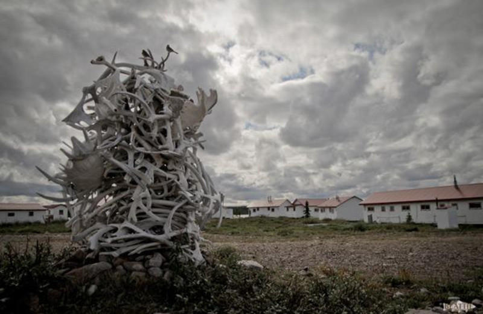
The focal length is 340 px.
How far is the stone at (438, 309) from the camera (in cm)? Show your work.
Edge pixels: (429, 309), (448, 312)
Real size ≈ 31.4 cm
Size in the image = sqrt((448 - 429)^2 + (312 - 309)^2) = 19 px
Depth = focal length * real size / size in the image = 340 * 31.4 / 19 = 561.9 cm
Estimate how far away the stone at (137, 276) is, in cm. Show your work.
Edge pixels: (129, 276), (145, 276)
Real size ≈ 24.6 cm
Size in the image = 145 - 129 = 16 px
Depth = focal length * real size / size in the image = 340 * 24.6 / 16 = 522.8 cm
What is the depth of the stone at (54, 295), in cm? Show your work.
Edge pixels: (46, 295), (61, 295)
Real size ≈ 19.0 cm
Size in the image = 61 - 46 = 15 px
Depth = focal length * real size / size in the image = 340 * 19.0 / 15 = 430.7 cm
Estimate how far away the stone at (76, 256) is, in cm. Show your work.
Edge pixels: (66, 258), (85, 258)
Real size ≈ 31.9 cm
Size in the image = 85 - 66 = 19 px
Depth = focal length * real size / size in the image = 340 * 31.9 / 19 = 570.8 cm
